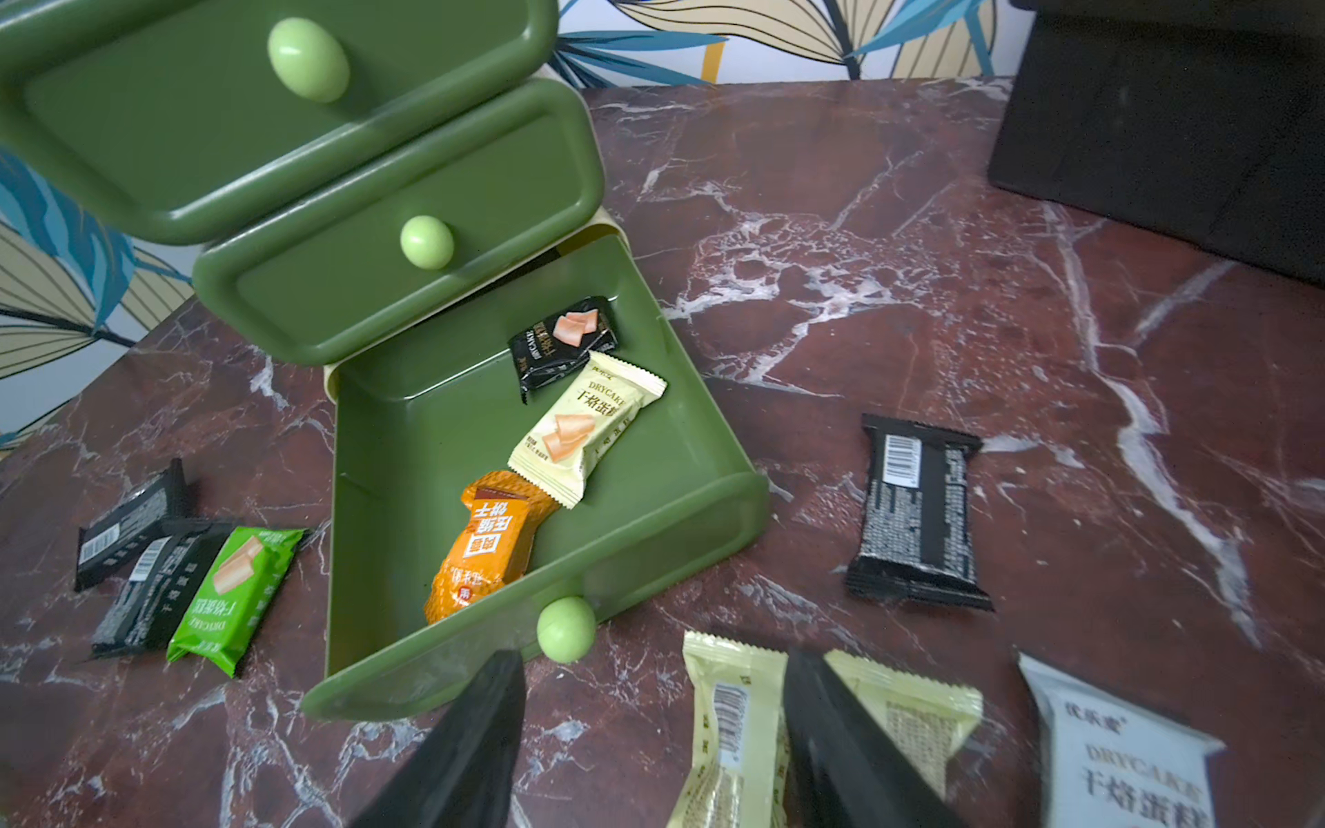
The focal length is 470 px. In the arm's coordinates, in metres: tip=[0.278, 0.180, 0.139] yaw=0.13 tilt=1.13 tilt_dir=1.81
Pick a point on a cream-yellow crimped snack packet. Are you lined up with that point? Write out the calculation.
Cream-yellow crimped snack packet: at (729, 722)
Where the gripper would land if lowered vertically: (711, 730)
Error right in the image ≈ 0.007 m
Error up in the image ≈ 0.001 m
Image right, in the arm's axes = (cos(yaw), sin(yaw)) = (cos(0.13), sin(0.13)) = (0.992, 0.130)
Image up, in the arm's axes = (-sin(yaw), cos(yaw)) = (-0.130, 0.992)
Move = error right * image right + error up * image up = 0.007 * (0.992, 0.130) + 0.001 * (-0.130, 0.992) = (0.007, 0.002) m
Target = tip + move = (0.278, 0.180) + (0.007, 0.002) = (0.285, 0.182) m
Distance to move = sqrt(0.007^2 + 0.002^2) = 0.007 m
Lined up (within 0.02 m)? 0.007 < 0.02, so yes
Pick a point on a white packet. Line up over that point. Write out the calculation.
White packet: at (1119, 760)
Where the gripper would land if lowered vertically: (711, 730)
Error right in the image ≈ 0.133 m
Error up in the image ≈ -0.008 m
Image right, in the arm's axes = (cos(yaw), sin(yaw)) = (cos(0.13), sin(0.13)) = (0.992, 0.130)
Image up, in the arm's axes = (-sin(yaw), cos(yaw)) = (-0.130, 0.992)
Move = error right * image right + error up * image up = 0.133 * (0.992, 0.130) + (-0.008) * (-0.130, 0.992) = (0.133, 0.009) m
Target = tip + move = (0.278, 0.180) + (0.133, 0.009) = (0.411, 0.189) m
Distance to move = sqrt(0.133^2 + 0.009^2) = 0.133 m
Lined up before the move (within 0.02 m)? 0.133 >= 0.02, so no
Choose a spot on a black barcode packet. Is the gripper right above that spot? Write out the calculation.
Black barcode packet: at (919, 515)
Where the gripper would land if lowered vertically: (711, 730)
Error right in the image ≈ 0.098 m
Error up in the image ≈ 0.075 m
Image right, in the arm's axes = (cos(yaw), sin(yaw)) = (cos(0.13), sin(0.13)) = (0.992, 0.130)
Image up, in the arm's axes = (-sin(yaw), cos(yaw)) = (-0.130, 0.992)
Move = error right * image right + error up * image up = 0.098 * (0.992, 0.130) + 0.075 * (-0.130, 0.992) = (0.087, 0.087) m
Target = tip + move = (0.278, 0.180) + (0.087, 0.087) = (0.365, 0.267) m
Distance to move = sqrt(0.087^2 + 0.087^2) = 0.123 m
Lined up (within 0.02 m)? 0.123 >= 0.02, so no
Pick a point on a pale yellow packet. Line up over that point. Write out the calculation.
Pale yellow packet: at (584, 429)
Where the gripper would land if lowered vertically: (711, 730)
Error right in the image ≈ -0.062 m
Error up in the image ≈ 0.134 m
Image right, in the arm's axes = (cos(yaw), sin(yaw)) = (cos(0.13), sin(0.13)) = (0.992, 0.130)
Image up, in the arm's axes = (-sin(yaw), cos(yaw)) = (-0.130, 0.992)
Move = error right * image right + error up * image up = -0.062 * (0.992, 0.130) + 0.134 * (-0.130, 0.992) = (-0.079, 0.125) m
Target = tip + move = (0.278, 0.180) + (-0.079, 0.125) = (0.199, 0.305) m
Distance to move = sqrt((-0.079)^2 + 0.125^2) = 0.148 m
Lined up before the move (within 0.02 m)? 0.148 >= 0.02, so no
